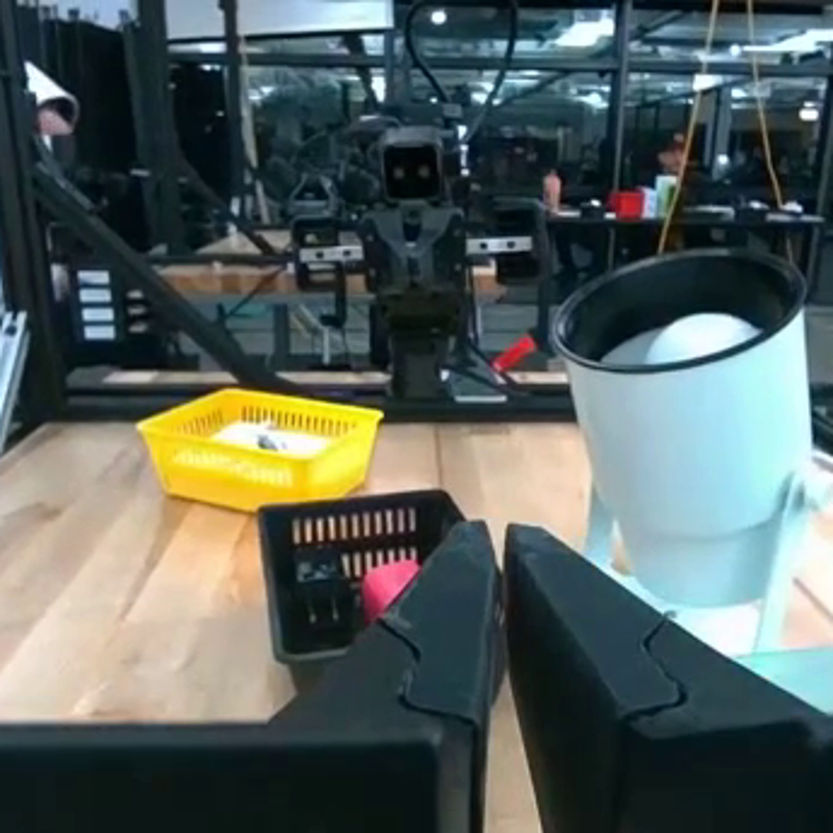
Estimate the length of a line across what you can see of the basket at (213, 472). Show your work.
True size ≈ 16.4 cm
Edge pixels: (144, 435), (366, 468)
Size in the image = sqrt((366 - 144)^2 + (468 - 435)^2) = 224 px
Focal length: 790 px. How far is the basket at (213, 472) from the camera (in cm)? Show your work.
Distance = focal length * true size / size in the image = 790 * 16.4 / 224 = 57.8 cm
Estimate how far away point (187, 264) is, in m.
1.637
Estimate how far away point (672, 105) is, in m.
3.717
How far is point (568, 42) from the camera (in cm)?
365.3
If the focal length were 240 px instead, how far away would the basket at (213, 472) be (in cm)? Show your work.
Distance = focal length * true size / size in the image = 240 * 16.4 / 224 = 17.6 cm
